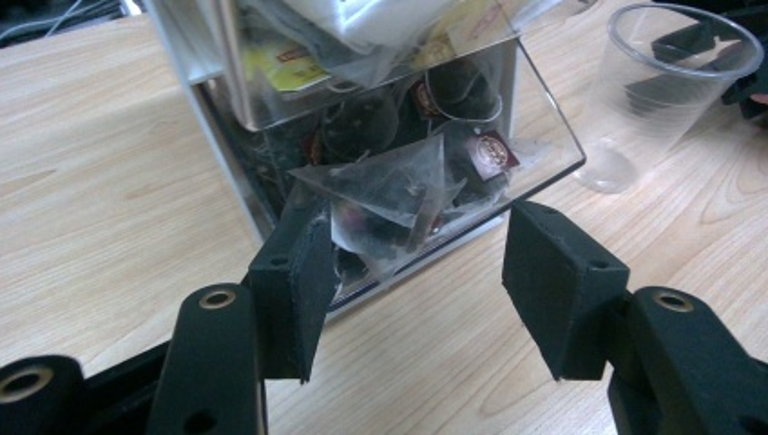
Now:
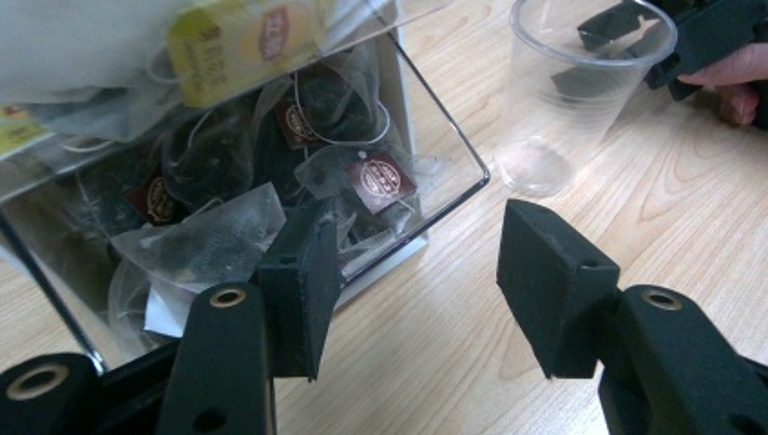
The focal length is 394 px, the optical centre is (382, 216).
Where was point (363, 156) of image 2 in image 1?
[477, 132]
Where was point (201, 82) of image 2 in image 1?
[431, 51]
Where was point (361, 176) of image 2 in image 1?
[476, 148]
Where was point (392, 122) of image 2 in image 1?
[503, 106]
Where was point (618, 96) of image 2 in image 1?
[699, 105]
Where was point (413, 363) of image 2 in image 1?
[488, 318]
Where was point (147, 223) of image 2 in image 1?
[308, 164]
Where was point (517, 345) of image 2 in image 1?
hidden
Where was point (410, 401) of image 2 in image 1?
[485, 348]
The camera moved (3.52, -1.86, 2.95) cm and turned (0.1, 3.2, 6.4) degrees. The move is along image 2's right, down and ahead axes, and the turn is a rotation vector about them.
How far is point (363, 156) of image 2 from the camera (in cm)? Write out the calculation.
Same point in image 1: (477, 132)
Lens distortion: small
Without the rotation = (477, 132) rotated by (-0.1, -3.2, -6.4) degrees = (444, 125)
Shift in x = 444 − 363 = 81 px
Pixels from centre = 444 − 382 = 62 px
Depth = (focal length × move right − pixels from centre × move ahead) / shift = (394 × 3.52 − 62 × 2.95) / 81 = (1386.88 − 182.9) / 81 = 1203.98 / 81 = 14.9 cm
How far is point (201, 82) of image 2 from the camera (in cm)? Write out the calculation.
Same point in image 1: (431, 51)
Lens distortion: small
Without the rotation = (431, 51) rotated by (-0.1, -3.2, -6.4) degrees = (390, 49)
Shift in x = 390 − 201 = 189 px
Pixels from centre = 390 − 382 = 8 px
Depth = (focal length × move right − pixels from centre × move ahead) / shift = (394 × 3.52 − 8 × 2.95) / 189 = (1386.88 − 23.6) / 189 = 1363.28 / 189 = 7.2 cm
